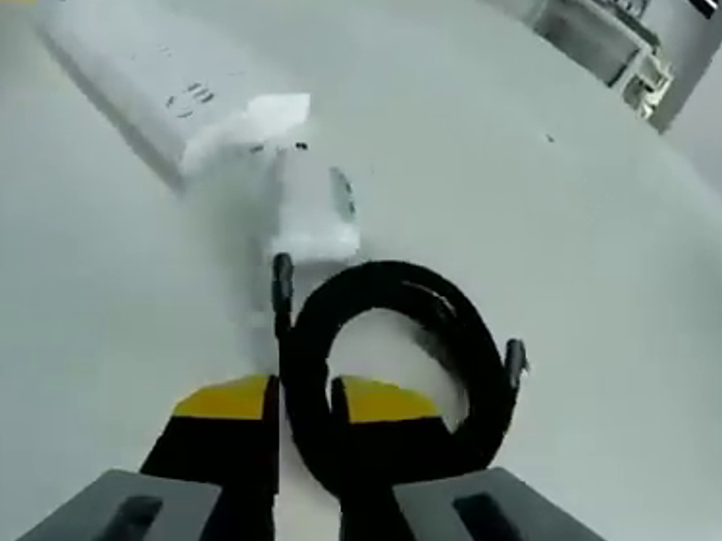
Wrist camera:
The range from the camera to the point at [655, 191] is 43.7 cm.
The charger @ [314, 206] appears at a camera distance of 16.5 cm.
The power strip @ [166, 81] lies at roughly 18.4 cm from the camera.
The point at [476, 160] and the power strip @ [166, 81] sit about 22.2 cm from each other.
The point at [443, 536] is at a depth of 5.7 cm.
From where the picture was taken, the point at [476, 160] is about 29.2 cm away.
Between the point at [355, 343] and the charger @ [314, 206], the distance is 6.1 cm.
The point at [355, 343] is at a depth of 17.5 cm.
